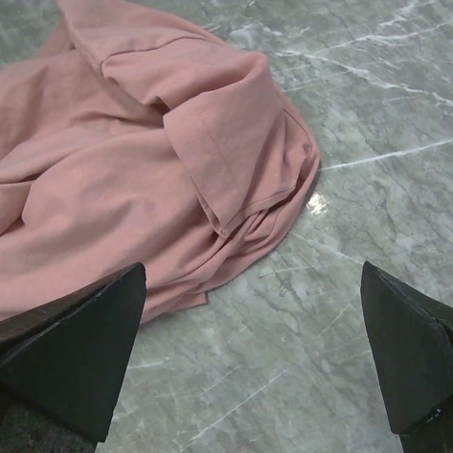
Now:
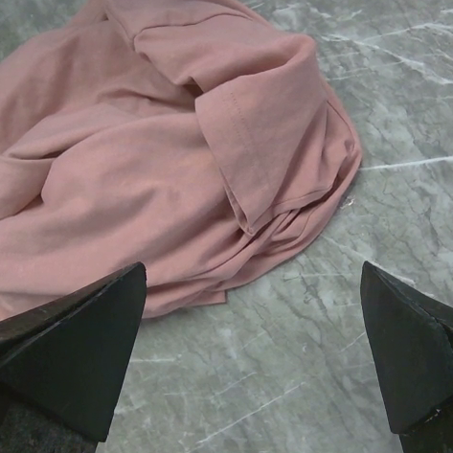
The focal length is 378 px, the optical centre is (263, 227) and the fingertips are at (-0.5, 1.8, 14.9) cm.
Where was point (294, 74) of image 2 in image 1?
[251, 87]
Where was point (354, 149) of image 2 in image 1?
[313, 152]
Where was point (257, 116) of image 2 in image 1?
[220, 127]
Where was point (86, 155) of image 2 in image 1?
[64, 175]
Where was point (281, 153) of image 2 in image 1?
[246, 159]
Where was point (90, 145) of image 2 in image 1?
[67, 165]
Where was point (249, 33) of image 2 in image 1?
[208, 53]
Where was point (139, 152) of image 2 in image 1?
[114, 168]
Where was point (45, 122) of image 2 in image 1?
[20, 147]
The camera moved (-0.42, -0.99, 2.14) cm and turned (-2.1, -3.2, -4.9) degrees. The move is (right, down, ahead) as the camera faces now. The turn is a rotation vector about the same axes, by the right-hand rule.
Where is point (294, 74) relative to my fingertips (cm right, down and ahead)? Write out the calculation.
In image 1: (251, 87)
Lens distortion: small
With the camera's turn undone = (251, 87) rotated by (2.1, 3.2, 4.9) degrees = (285, 71)
Parallax in x = 285 - 294 = -9 px, too small to triangulate
Estimated depth ≈ 22.0 cm
Right of the camera = (x - centre x) × depth / focal length = (294 - 263) × 22.0 / 378 = 1.8 cm
Down from the camera = (y - centre y) × depth / focal length = (74 - 227) × 22.0 / 378 = -8.9 cm
From the fingertips = (right, down, depth) - fingertips = (1.8, -8.9, 22.0) - (-0.5, 1.8, 14.9) = (2.3, -10.7, 7.1) cm
Between the fingers? no
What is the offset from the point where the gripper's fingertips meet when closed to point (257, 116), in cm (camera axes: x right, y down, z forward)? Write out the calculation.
In image 1: (220, 127)
Lens distortion: small
With the camera's turn undone = (220, 127) rotated by (2.1, 3.2, 4.9) degrees = (250, 110)
Parallax in x = 250 - 257 = -7 px, too small to triangulate
Estimated depth ≈ 22.0 cm
Right of the camera = (x - centre x) × depth / focal length = (257 - 263) × 22.0 / 378 = -0.3 cm
Down from the camera = (y - centre y) × depth / focal length = (116 - 227) × 22.0 / 378 = -6.5 cm
From the fingertips = (right, down, depth) - fingertips = (-0.3, -6.5, 22.0) - (-0.5, 1.8, 14.9) = (0.2, -8.3, 7.1) cm
Between the fingers? no
